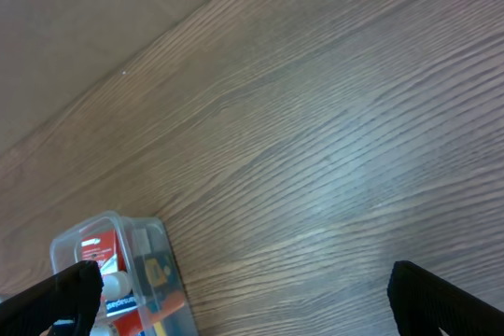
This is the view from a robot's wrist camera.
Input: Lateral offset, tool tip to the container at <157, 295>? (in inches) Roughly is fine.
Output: 4in to the left
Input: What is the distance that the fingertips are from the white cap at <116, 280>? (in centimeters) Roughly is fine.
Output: 35cm
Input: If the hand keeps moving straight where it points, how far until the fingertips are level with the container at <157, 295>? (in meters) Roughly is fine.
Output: 0.21m
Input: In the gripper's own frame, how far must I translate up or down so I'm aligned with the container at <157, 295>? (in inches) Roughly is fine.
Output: 9in down
